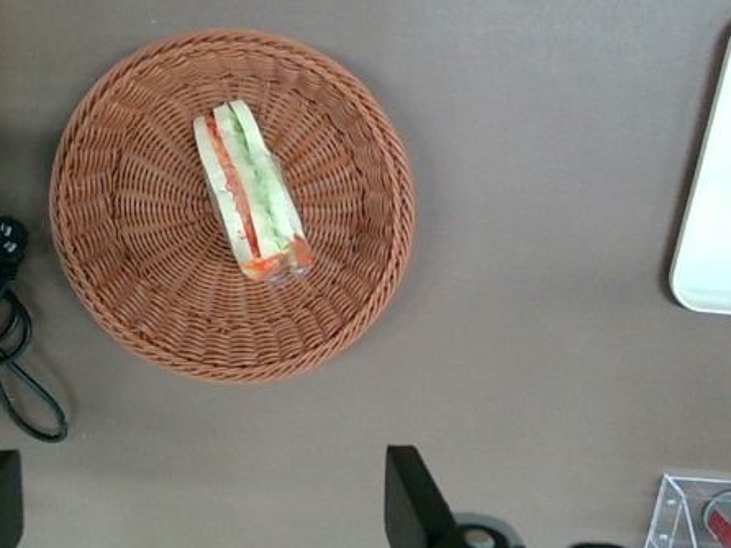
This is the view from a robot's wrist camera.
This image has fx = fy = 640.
Measured across, the round reddish-brown basket comes to 29 cm.
To grasp the sandwich, the gripper must open about 5 cm.
Of the sandwich and the round reddish-brown basket, the more distant from the viewpoint is the round reddish-brown basket.
